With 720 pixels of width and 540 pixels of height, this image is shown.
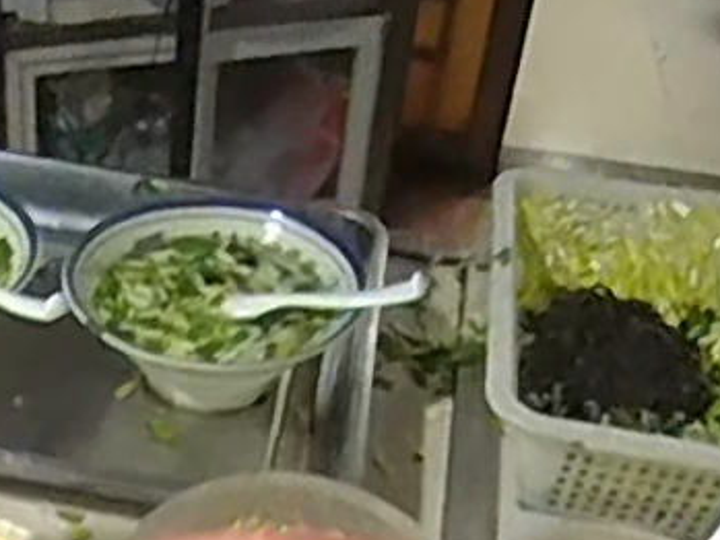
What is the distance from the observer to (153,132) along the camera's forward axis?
2757mm

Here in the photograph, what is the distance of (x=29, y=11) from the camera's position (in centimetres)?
218.4

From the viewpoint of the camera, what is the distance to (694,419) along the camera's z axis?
86.5cm

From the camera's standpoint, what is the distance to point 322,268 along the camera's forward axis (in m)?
0.879

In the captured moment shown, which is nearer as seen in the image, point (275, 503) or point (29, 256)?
point (275, 503)

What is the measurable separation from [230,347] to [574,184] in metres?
0.408

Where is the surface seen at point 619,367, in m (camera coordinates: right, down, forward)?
(0.177, 0.068, 0.883)

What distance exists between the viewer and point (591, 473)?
0.779 metres

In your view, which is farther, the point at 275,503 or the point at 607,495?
the point at 607,495

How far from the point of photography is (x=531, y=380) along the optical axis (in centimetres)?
89.1

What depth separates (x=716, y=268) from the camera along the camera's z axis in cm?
96.9

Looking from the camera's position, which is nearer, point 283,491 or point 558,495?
point 283,491

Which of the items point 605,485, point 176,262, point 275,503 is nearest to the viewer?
point 275,503

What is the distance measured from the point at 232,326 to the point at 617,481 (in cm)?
25.9

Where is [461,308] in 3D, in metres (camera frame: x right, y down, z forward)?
(0.079, 0.031, 1.010)

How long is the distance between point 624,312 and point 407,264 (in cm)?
20.7

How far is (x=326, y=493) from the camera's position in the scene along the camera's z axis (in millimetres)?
646

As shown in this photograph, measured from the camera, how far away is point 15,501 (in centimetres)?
71.2

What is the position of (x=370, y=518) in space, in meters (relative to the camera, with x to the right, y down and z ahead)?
(0.005, 0.127, 0.641)

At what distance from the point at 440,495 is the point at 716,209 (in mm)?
358

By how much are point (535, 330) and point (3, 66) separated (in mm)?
1635

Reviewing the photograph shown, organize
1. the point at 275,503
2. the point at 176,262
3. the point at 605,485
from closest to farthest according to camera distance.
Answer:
the point at 275,503
the point at 605,485
the point at 176,262

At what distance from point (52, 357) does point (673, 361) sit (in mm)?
434
